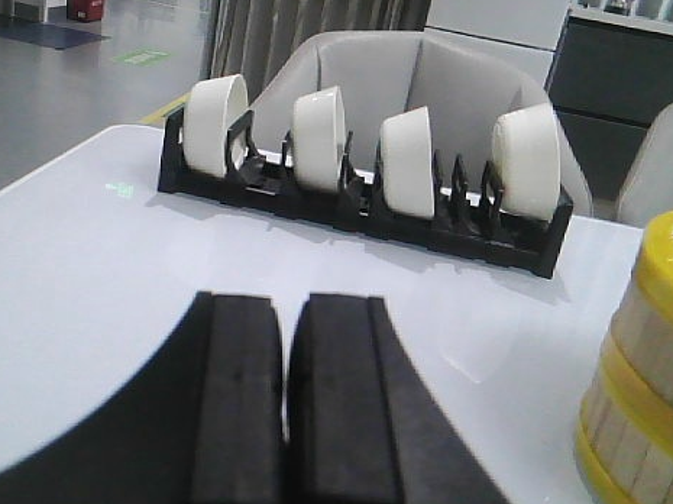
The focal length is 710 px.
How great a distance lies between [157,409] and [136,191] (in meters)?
0.650

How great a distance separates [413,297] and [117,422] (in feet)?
1.781

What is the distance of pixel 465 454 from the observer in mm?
83

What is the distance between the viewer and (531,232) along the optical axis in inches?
28.10

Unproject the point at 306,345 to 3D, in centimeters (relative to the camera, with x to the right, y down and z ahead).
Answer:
(-0.4, 1.3, 10.2)

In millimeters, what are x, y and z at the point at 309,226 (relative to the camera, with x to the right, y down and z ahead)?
(-27, -25, 710)

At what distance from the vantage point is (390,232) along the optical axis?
0.709 m

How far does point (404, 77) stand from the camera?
3.421 feet

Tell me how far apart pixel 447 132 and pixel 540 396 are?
1.899ft

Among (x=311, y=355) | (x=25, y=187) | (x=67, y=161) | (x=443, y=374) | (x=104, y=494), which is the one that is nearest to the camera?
(x=104, y=494)

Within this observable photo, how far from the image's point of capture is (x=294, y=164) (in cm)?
70.8

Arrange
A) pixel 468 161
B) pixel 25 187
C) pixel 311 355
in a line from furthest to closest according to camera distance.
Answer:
pixel 468 161 → pixel 25 187 → pixel 311 355

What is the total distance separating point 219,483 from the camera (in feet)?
0.247

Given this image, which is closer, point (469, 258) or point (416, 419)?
point (416, 419)

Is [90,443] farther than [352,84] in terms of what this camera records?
No

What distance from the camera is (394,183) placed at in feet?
2.256

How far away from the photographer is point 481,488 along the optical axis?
0.078m

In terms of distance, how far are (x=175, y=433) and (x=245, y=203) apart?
641 millimetres

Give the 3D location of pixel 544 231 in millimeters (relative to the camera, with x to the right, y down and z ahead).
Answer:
(201, -21, 706)

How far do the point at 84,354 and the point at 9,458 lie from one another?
0.320 ft

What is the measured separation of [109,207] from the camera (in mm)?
654

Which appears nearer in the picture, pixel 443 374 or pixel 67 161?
pixel 443 374

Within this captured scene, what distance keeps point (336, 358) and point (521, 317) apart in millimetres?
548
